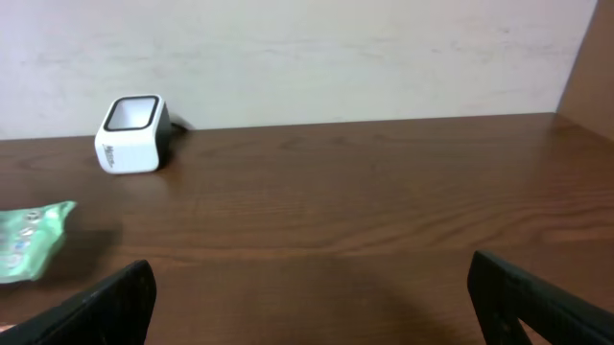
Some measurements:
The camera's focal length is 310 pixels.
To close the horizontal gap between the white barcode scanner and the gripper by moving only the white barcode scanner, should it be shifted right or left?
1: right
2: left
Answer:
1
Suppose a half-photo thumbnail must exclude the snack packet at (31,225). Which half, left or right, should it show?
1: left
2: right
Answer:
2
Consider two claims. First: the snack packet at (31,225) is farther from the lens than the white barcode scanner. Second: the white barcode scanner is farther from the lens than the snack packet at (31,225). Which one is wrong, the first claim or the second claim?
1: the first claim
2: the second claim
Answer:
1
Is the snack packet at (31,225) more or less of a hazard to an arm working on the left side of the view than to one on the right?
1: more
2: less
Answer:
1
Is the claim 'the white barcode scanner is not on the right side of the photo' correct?
1: no
2: yes
Answer:
2
